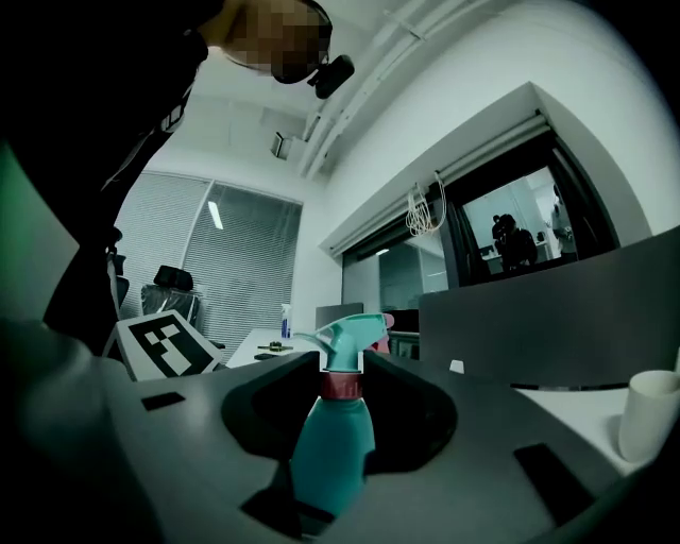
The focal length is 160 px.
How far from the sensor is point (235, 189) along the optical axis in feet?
5.152

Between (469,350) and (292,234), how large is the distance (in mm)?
1879

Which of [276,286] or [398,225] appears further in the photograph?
[276,286]

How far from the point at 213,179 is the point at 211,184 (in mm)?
84

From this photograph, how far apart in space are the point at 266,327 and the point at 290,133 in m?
2.517

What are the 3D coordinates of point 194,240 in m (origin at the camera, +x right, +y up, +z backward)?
(-1.484, 0.347, -1.285)

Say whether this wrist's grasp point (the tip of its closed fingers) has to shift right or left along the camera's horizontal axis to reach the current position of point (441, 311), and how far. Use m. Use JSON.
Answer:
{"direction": "right", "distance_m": 0.296}

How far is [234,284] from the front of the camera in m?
1.431

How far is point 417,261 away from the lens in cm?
115.9

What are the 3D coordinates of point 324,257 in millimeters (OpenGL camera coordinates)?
(-202, 208, -1946)

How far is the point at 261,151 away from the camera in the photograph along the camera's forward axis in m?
1.785

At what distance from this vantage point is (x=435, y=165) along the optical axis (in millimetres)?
746

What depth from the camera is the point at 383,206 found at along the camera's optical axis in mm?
1158

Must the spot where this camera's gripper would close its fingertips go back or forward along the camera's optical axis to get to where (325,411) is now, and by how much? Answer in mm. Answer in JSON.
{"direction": "back", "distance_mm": 28}

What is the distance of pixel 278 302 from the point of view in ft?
5.300

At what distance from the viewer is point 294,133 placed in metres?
1.824

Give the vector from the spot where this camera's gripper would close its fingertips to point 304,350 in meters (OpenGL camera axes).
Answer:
(-0.181, -0.332, -0.661)

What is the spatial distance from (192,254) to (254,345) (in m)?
1.283

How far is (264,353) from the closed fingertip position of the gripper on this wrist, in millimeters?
663

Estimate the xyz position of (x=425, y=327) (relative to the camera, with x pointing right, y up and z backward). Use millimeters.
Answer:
(262, -165, -454)

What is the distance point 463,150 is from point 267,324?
80.54 inches

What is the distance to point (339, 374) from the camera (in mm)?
90

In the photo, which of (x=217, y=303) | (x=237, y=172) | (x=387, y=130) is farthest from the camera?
(x=237, y=172)

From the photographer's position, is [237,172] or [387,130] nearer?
[387,130]

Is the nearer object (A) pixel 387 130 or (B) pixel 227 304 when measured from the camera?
(A) pixel 387 130

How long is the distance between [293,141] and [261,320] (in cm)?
220.7

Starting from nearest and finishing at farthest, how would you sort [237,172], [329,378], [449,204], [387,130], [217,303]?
[329,378]
[449,204]
[387,130]
[217,303]
[237,172]
